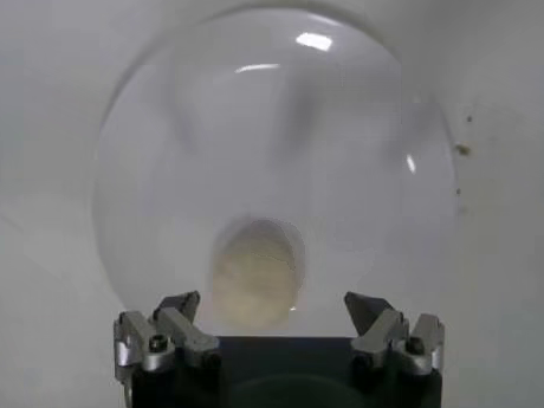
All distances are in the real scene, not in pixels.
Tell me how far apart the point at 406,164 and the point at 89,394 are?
1.154 feet

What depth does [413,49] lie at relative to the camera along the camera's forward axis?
1.158 feet

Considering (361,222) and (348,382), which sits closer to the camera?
(348,382)

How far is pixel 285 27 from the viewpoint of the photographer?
0.313 metres

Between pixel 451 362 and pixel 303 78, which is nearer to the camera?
pixel 303 78

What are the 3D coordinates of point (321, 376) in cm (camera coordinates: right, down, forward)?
(1.8, 6.3, 14.2)

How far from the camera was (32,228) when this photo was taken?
0.323 m

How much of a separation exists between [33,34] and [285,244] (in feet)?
0.907

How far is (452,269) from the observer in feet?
1.234

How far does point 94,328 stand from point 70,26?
0.260 metres

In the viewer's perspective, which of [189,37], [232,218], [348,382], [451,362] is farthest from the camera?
[451,362]

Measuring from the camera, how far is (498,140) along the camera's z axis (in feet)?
1.216

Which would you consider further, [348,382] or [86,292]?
[86,292]

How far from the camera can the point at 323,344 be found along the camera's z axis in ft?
0.530

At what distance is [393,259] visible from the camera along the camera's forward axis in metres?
0.357

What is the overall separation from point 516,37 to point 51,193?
17.27 inches

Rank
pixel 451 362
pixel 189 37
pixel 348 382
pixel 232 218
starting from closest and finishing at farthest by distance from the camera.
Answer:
1. pixel 348 382
2. pixel 189 37
3. pixel 232 218
4. pixel 451 362

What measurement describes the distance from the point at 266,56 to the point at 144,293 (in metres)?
0.226

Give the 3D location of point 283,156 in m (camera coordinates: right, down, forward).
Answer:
(0.009, -0.041, 0.342)

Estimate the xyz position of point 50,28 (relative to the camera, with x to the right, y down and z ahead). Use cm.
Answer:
(-18.4, -14.5, 31.2)

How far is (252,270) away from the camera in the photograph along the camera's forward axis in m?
0.351

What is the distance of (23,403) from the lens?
33.4cm

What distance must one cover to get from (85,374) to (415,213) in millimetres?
330
